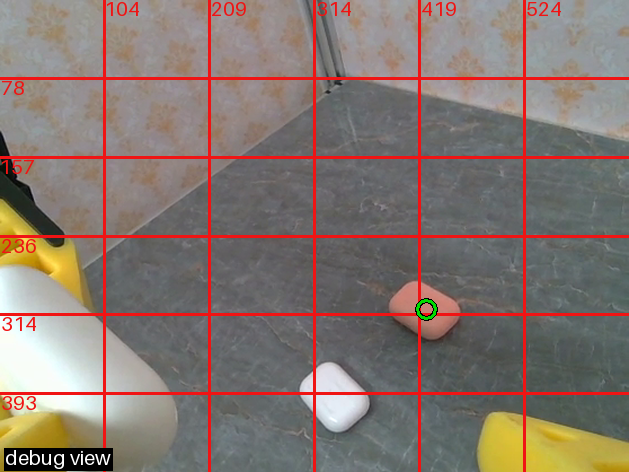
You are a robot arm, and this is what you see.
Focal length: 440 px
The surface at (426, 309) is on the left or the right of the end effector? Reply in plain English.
Pretty sure it's right.
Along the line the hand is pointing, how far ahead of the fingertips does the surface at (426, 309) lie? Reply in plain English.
26.9 cm along the approach axis.
